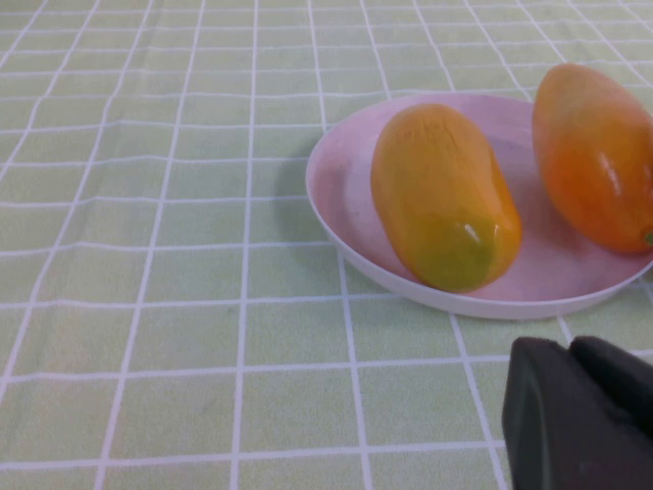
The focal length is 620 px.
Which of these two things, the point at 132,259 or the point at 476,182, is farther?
the point at 132,259

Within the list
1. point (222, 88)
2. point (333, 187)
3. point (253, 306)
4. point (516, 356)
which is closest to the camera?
point (516, 356)

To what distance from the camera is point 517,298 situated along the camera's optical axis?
0.284 m

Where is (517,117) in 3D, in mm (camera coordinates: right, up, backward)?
(119, 86, -380)

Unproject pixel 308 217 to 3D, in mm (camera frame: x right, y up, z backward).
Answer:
(-8, 22, -329)

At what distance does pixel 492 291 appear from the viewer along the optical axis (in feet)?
0.940

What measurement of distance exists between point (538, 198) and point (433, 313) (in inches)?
4.21

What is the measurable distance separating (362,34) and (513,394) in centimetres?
43.7

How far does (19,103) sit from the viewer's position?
0.413 metres

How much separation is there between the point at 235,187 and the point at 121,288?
0.091 m

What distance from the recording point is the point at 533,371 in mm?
96

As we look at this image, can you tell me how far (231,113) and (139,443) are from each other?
0.239m

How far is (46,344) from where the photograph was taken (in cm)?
26.5

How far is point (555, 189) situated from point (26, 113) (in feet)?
1.070

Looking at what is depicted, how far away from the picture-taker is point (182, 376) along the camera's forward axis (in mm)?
253

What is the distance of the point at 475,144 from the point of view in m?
0.272

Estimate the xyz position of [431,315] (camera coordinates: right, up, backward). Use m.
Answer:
(0.049, -0.026, -0.279)

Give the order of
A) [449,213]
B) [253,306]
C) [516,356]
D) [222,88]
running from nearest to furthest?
[516,356]
[449,213]
[253,306]
[222,88]

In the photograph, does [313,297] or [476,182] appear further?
[313,297]

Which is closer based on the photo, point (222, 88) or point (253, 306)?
point (253, 306)

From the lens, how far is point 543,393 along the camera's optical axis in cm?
8.9

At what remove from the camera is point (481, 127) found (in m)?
0.384

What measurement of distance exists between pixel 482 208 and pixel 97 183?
0.710ft
